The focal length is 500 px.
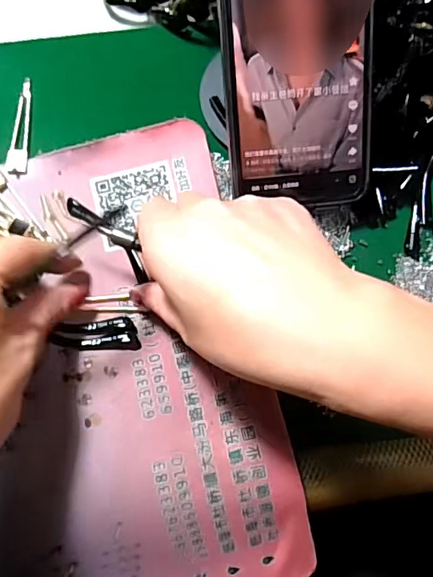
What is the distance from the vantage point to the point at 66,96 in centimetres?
32.8

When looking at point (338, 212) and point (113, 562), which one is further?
point (338, 212)

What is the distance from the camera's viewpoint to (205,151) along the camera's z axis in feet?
1.009

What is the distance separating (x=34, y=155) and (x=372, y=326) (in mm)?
233

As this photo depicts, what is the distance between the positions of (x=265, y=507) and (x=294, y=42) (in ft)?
0.806

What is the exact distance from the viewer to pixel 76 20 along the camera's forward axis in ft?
1.111

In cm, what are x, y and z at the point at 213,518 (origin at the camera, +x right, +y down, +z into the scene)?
(-0.1, 12.3, 27.5)

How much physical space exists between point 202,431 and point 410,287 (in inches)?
5.80

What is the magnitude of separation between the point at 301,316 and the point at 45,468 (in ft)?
0.564

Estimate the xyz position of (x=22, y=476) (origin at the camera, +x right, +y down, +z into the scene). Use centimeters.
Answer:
(-10.1, 9.8, 27.0)

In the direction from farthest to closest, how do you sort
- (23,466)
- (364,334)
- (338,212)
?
(338,212), (23,466), (364,334)

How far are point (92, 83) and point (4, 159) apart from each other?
0.078 metres

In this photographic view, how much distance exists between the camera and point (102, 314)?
0.965ft

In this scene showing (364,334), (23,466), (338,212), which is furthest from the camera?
(338,212)

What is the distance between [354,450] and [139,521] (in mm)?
123

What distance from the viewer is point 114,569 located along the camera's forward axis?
11.09 inches

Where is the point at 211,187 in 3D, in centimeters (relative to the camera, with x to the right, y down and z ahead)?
(-0.3, -6.1, 30.1)

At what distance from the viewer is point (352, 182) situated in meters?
0.286

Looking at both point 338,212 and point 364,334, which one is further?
point 338,212

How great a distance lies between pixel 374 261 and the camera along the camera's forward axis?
0.303 meters

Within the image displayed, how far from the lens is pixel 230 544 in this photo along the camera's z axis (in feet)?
0.924

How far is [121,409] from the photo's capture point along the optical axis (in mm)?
283
